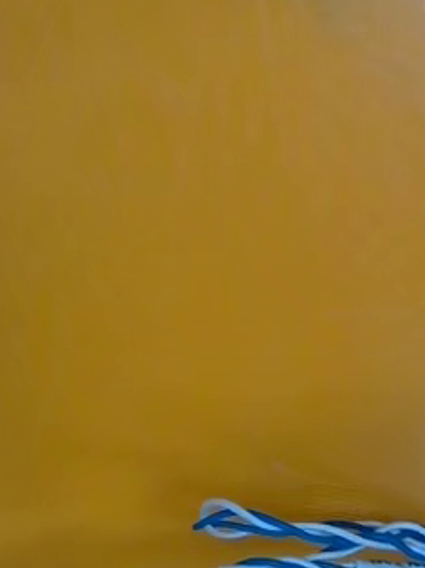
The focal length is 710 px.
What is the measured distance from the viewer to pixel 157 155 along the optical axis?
0.110 meters

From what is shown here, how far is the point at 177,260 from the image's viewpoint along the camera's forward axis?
114mm

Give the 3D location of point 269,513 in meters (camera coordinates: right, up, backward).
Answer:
(0.010, -0.041, -0.127)

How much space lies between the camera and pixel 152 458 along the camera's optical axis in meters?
0.123

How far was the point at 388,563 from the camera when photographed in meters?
0.131

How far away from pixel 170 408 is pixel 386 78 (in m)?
0.062

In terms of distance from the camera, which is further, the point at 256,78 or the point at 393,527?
the point at 393,527

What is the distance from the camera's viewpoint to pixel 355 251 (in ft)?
0.380

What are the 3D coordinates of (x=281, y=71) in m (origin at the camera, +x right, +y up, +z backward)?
(0.010, 0.031, -0.108)

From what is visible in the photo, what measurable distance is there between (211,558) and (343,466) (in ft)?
0.096

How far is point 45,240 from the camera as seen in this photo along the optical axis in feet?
0.367

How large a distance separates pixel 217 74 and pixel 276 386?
2.01 inches

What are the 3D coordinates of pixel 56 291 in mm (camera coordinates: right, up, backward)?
(-25, -1, -114)

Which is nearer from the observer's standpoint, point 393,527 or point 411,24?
point 411,24

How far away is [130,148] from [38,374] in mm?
40

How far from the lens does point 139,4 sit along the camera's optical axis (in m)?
0.104

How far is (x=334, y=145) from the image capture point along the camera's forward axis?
0.365 feet

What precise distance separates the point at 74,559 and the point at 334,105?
0.297 ft

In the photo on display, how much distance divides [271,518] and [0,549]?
50mm

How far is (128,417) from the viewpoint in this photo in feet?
0.396
